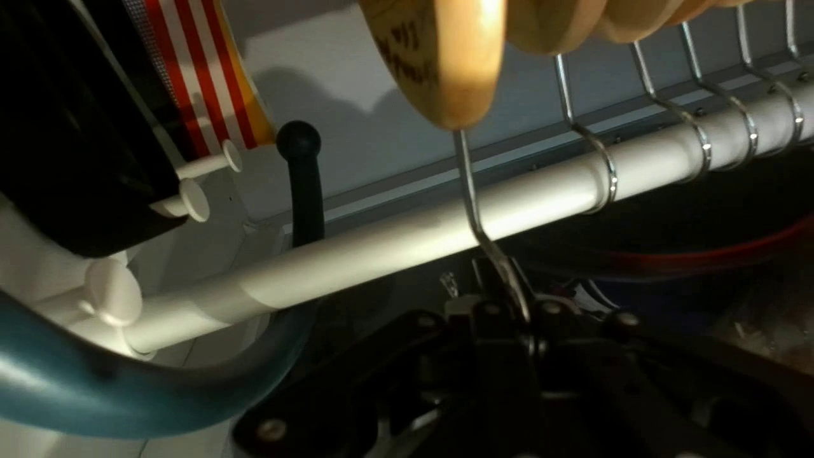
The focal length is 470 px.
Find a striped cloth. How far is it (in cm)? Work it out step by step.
Location: (182, 26)
Endpoints: (165, 85), (237, 53)
Size in pixels = sqrt((237 - 165)**2 + (85 - 53)**2) = 79 px
Real size ~ 4.5 cm
Depth = focal length * real size / size in pixels = 470 * 4.5 / 79 = 26.8 cm
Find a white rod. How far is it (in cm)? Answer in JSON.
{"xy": [558, 191], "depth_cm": 20.3}
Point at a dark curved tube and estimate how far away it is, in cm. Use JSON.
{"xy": [77, 390], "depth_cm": 9.1}
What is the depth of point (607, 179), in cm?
20.1
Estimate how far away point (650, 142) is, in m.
0.20
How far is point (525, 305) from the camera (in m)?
0.13
